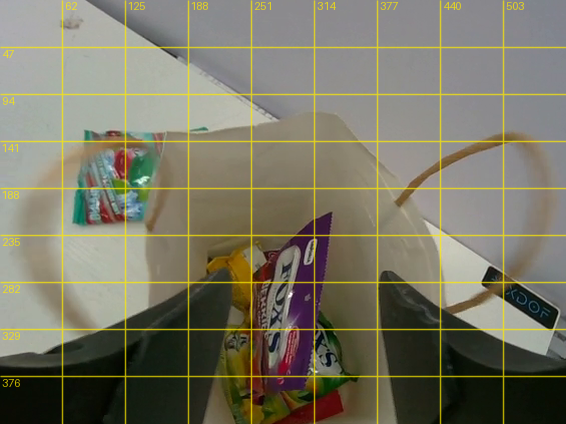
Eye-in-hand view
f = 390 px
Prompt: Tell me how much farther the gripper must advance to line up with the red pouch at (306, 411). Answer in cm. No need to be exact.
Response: ~4 cm.

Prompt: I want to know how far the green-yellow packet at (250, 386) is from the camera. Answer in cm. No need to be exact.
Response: ~40 cm.

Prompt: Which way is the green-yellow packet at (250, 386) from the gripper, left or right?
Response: Left.

